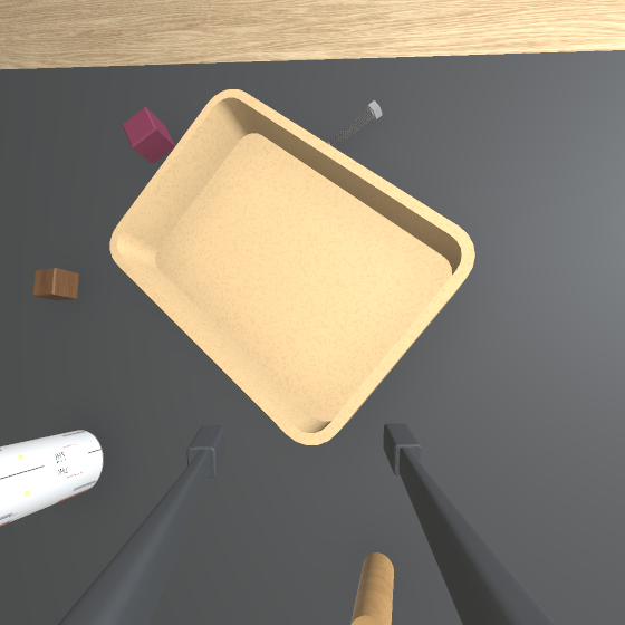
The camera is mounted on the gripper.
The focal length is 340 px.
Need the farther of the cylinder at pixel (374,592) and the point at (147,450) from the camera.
the point at (147,450)
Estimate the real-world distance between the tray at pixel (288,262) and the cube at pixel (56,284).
0.220 m
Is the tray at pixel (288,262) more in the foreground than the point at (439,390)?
no
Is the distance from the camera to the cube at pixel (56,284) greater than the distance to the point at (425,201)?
yes
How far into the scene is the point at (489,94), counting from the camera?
0.255 m
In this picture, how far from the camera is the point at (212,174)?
0.305 m
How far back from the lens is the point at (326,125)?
0.287 m
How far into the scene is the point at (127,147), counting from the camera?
0.342 m
